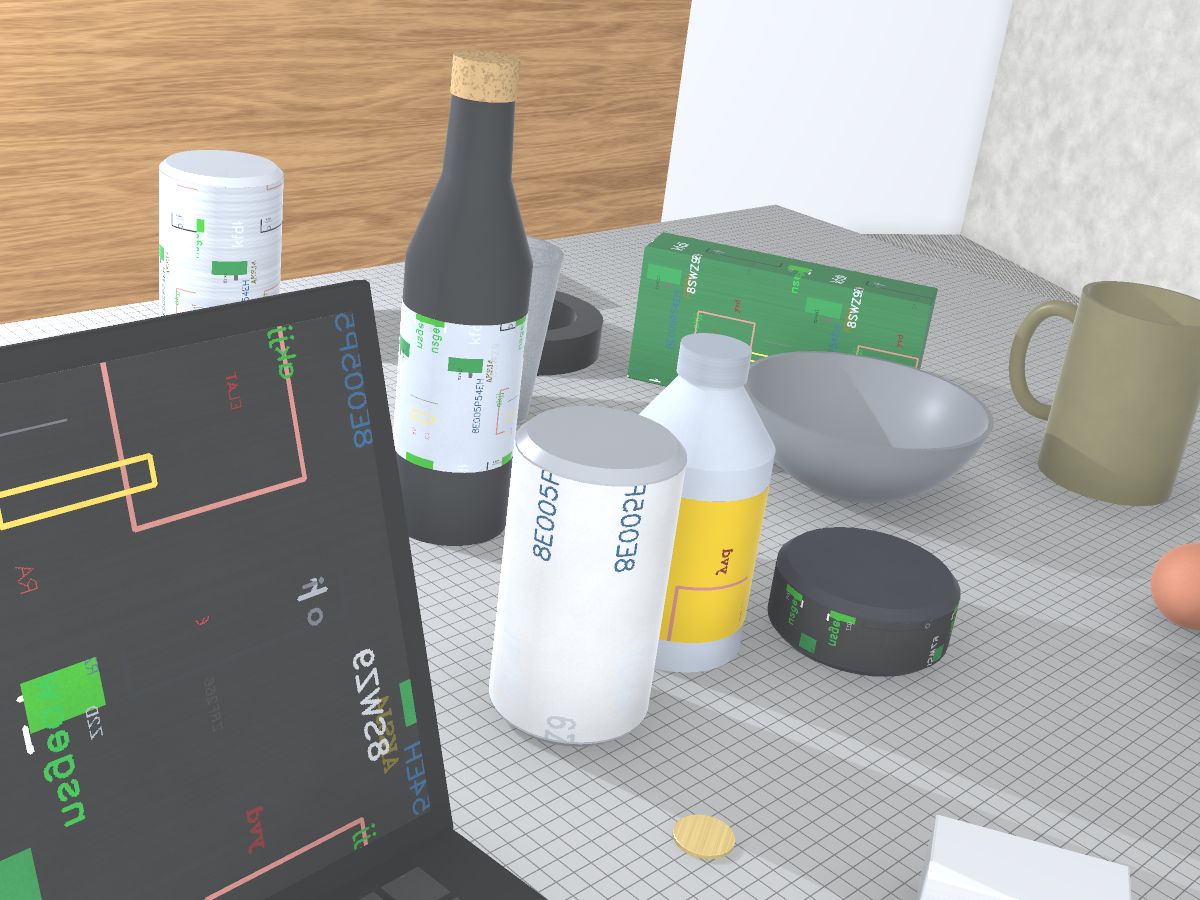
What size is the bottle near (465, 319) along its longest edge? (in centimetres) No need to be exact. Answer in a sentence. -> I make the bottle near (465, 319) about 23 centimetres.
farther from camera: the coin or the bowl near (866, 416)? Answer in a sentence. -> It would be the bowl.
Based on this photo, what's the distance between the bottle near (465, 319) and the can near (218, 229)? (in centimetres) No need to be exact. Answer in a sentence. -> The distance is about 28 centimetres.
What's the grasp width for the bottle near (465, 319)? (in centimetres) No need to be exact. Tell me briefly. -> Something like 6 centimetres.
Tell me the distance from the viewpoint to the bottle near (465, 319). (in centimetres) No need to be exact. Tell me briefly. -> Roughly 67 centimetres.
